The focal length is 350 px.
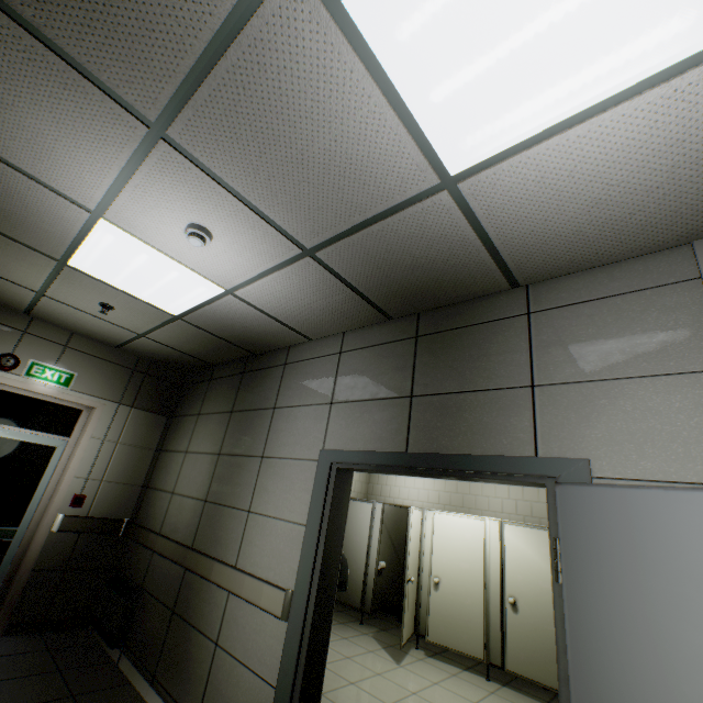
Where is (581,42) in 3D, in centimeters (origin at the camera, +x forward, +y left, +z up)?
(114, -75, 101)

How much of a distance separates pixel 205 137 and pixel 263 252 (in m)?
0.81

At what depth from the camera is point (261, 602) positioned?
2.63m

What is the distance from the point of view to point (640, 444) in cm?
162

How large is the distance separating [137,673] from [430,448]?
3.60 m

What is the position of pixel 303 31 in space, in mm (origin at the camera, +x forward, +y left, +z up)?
(1232, 168, 1123)

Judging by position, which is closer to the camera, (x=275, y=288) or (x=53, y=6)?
(x=53, y=6)

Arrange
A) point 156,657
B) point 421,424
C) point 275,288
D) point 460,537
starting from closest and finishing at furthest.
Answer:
point 421,424 → point 275,288 → point 156,657 → point 460,537

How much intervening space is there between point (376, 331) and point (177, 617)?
323 centimetres

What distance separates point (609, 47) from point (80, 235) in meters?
3.18

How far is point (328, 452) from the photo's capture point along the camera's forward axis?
2.82 m

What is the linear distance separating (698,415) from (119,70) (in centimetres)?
287

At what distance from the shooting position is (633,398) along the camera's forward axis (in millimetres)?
1710

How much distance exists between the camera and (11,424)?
413cm

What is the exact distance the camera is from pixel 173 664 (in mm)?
3059

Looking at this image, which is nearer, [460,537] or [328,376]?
[328,376]

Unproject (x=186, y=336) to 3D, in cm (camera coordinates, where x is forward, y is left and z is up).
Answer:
(407, 192, 17)

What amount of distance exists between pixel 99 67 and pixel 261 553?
320 centimetres

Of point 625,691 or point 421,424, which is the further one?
point 421,424

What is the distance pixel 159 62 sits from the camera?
4.58ft

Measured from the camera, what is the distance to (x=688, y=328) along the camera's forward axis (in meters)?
1.68

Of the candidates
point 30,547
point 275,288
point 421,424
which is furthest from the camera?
point 30,547

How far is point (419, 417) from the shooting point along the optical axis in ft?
8.02
